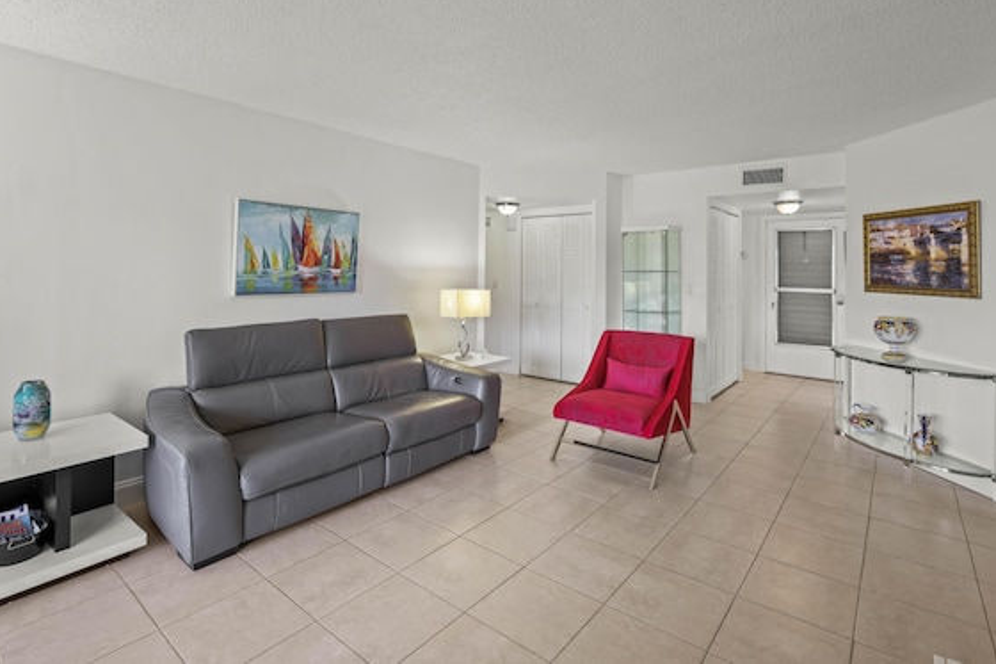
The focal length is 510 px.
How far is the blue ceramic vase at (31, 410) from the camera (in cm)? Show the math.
Edges: (31, 379), (31, 440)
Actual span ≈ 28.5 cm
Apparent span = 440 - 379 = 61 px
Depth = focal length · actual span / apparent span = 510 · 28.5 / 61 = 238.3 cm
